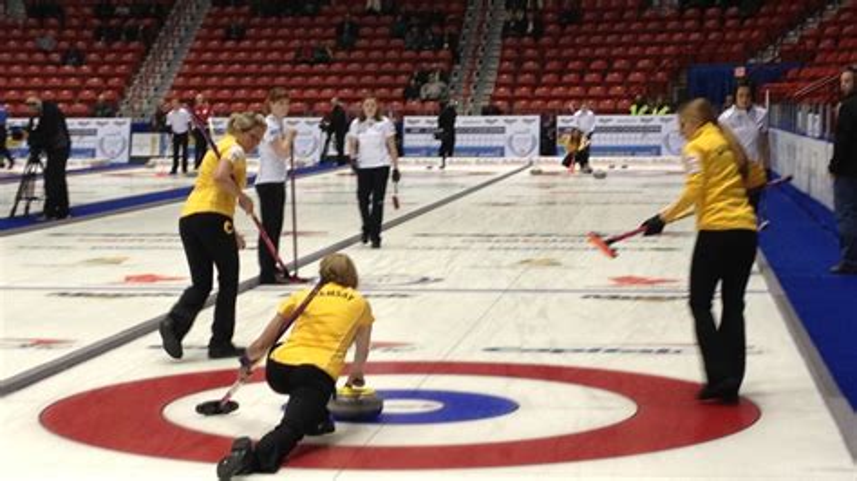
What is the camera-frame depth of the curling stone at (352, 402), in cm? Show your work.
Edges: (328, 404), (383, 404)
Physical size across the line of sight ≈ 27.4 cm
Size in the image = 383 - 328 = 55 px
Focal length ≈ 1570 px
Distance = focal length * physical size / size in the image = 1570 * 27.4 / 55 = 782.1 cm
